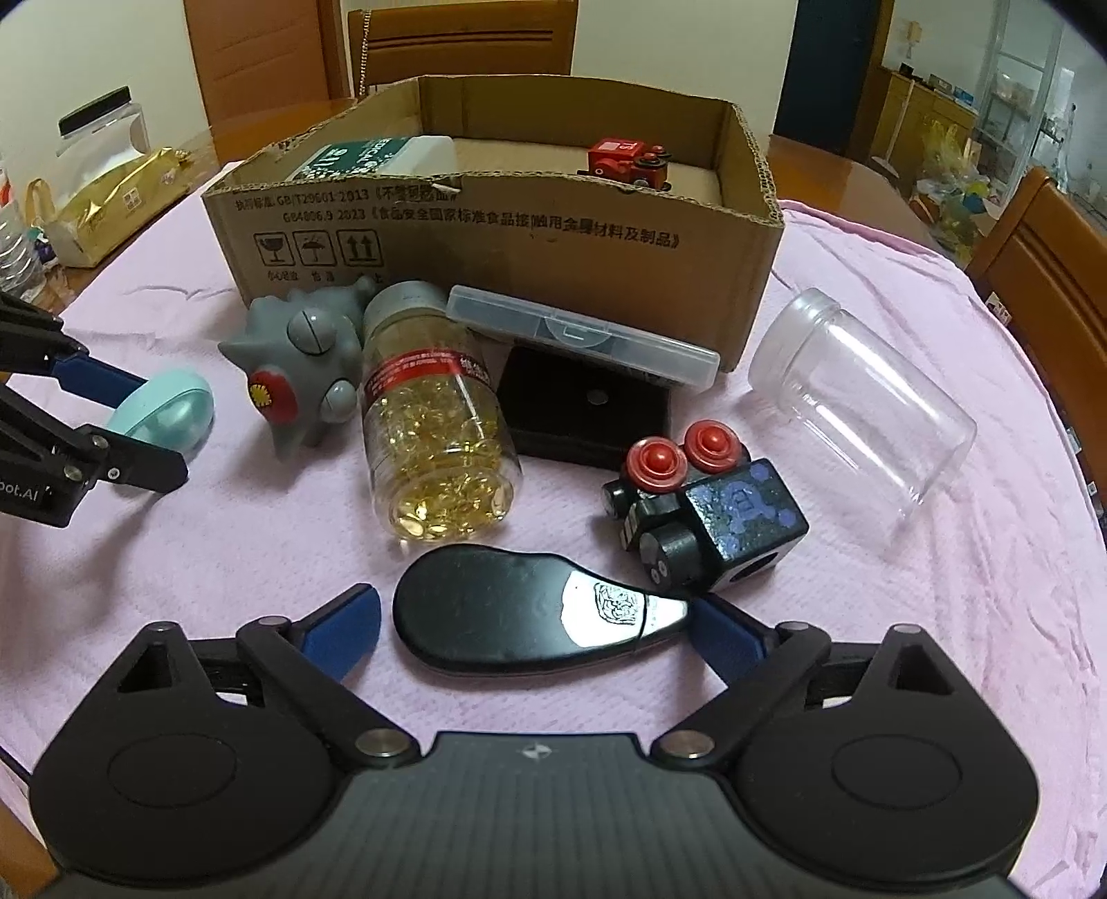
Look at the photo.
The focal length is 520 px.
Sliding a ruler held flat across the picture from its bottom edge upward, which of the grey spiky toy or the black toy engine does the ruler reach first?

the black toy engine

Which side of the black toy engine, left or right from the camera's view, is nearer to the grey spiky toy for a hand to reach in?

left

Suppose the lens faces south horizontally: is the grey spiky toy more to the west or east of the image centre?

east

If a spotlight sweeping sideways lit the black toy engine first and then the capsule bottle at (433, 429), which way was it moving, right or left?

left

